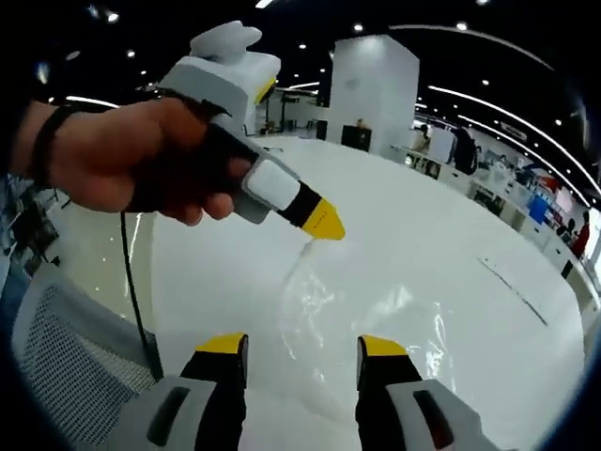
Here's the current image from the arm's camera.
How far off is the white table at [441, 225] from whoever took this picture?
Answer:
As far as I can tell, the white table at [441, 225] is 42.7 cm from the camera.
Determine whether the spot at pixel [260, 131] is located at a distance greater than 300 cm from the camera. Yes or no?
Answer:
yes
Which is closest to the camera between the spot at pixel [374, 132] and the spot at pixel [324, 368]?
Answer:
From the camera's viewpoint, the closer of the spot at pixel [374, 132] and the spot at pixel [324, 368] is the spot at pixel [324, 368].
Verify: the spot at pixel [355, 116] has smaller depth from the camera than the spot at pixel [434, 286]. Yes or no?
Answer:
no
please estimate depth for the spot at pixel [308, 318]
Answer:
As far as I can tell, the spot at pixel [308, 318] is 21.3 cm from the camera.
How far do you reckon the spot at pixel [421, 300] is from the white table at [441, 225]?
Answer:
The distance separating the spot at pixel [421, 300] and the white table at [441, 225] is roughly 29.9 cm.
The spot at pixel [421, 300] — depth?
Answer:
The estimated depth of the spot at pixel [421, 300] from the camera is 23.6 cm.
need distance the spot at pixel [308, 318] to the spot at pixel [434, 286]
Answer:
The distance of the spot at pixel [308, 318] from the spot at pixel [434, 286] is about 21.0 cm.
